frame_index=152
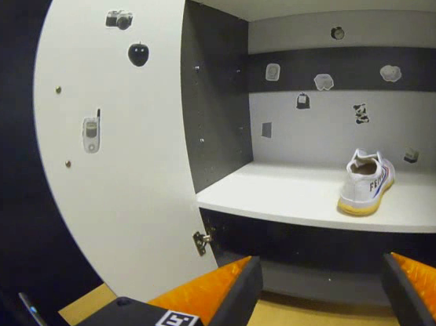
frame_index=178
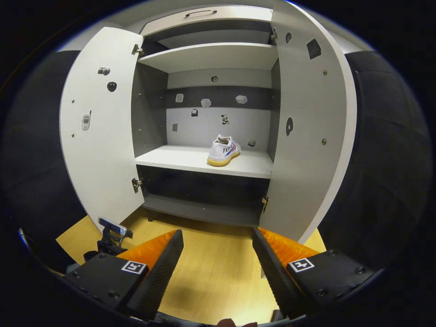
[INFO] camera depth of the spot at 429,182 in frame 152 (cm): 37.0
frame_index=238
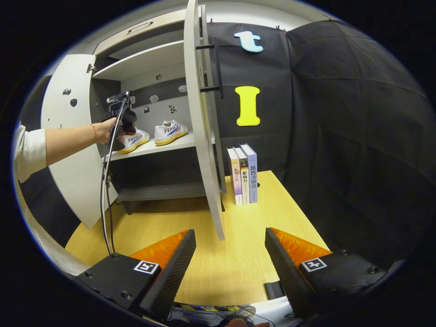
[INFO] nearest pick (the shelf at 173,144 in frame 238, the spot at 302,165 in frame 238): shelf at 173,144 in frame 238
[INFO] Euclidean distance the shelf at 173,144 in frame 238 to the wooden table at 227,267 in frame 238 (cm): 47.4
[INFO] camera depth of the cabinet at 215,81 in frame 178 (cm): 56.2
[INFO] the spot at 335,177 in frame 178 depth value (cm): 11.4
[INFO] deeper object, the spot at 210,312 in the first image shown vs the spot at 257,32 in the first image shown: spot at 257,32 in the first image shown
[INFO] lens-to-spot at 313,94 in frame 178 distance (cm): 15.1
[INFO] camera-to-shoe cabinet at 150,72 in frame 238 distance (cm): 55.5
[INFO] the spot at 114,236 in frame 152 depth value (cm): 33.4
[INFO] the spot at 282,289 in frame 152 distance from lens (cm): 44.1
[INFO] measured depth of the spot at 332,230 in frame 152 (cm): 60.1
